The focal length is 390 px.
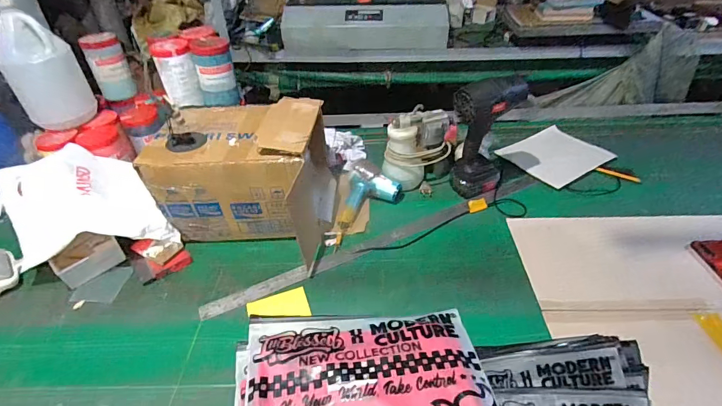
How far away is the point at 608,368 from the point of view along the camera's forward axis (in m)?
0.550

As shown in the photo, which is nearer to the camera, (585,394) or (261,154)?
(585,394)

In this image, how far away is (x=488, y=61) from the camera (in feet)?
5.971

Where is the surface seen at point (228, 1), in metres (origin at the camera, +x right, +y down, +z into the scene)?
(-0.694, -1.053, 2.040)

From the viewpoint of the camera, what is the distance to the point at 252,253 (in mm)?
907

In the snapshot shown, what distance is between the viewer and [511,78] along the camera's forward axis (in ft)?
2.684

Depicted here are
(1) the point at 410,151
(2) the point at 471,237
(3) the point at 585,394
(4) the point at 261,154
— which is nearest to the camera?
(3) the point at 585,394

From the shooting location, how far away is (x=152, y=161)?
31.52 inches

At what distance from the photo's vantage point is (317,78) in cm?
194.6

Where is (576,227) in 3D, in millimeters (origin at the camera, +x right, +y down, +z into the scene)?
(510, 58, 925)

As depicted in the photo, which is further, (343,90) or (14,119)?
(343,90)

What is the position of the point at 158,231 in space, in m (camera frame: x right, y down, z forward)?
(-0.456, 0.064, 0.882)

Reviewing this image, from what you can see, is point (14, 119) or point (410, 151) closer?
point (410, 151)

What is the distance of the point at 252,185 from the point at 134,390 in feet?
1.353

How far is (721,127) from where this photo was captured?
1213mm

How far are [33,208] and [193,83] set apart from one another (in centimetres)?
47.1

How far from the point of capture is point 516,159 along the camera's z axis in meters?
1.090

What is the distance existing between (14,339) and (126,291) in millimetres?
207

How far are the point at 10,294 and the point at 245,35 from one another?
1.488m

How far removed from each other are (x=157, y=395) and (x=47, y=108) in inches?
31.90

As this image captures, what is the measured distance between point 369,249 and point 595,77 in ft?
4.894

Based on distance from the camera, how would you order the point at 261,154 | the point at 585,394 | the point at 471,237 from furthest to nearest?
the point at 471,237, the point at 261,154, the point at 585,394

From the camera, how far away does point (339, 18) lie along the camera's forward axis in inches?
71.62
